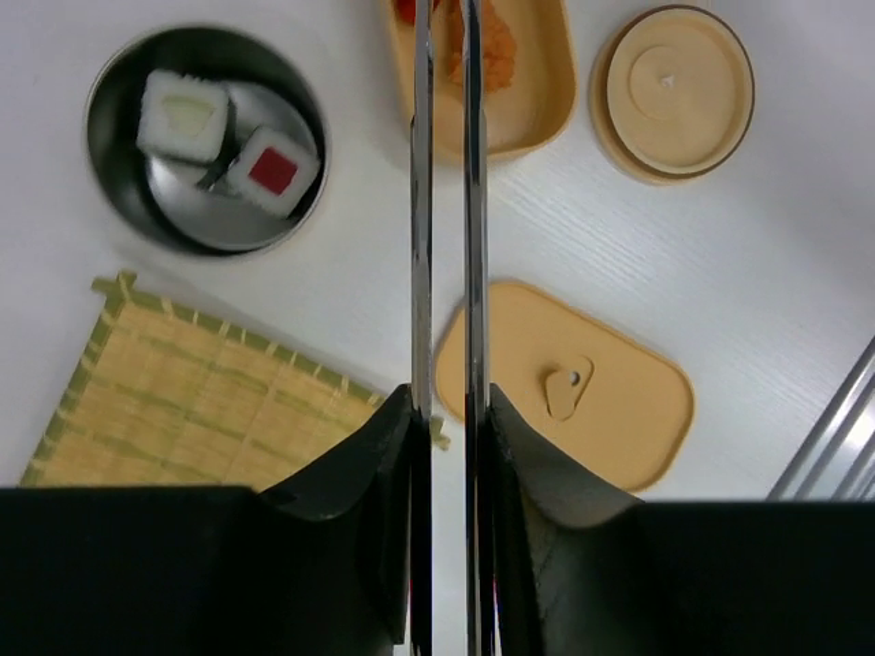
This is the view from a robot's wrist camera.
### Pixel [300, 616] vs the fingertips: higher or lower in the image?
Lower.

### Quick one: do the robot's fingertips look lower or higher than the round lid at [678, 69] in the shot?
Lower.

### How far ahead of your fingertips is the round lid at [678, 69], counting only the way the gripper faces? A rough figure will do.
28 cm.

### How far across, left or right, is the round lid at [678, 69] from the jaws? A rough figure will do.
15 cm right.

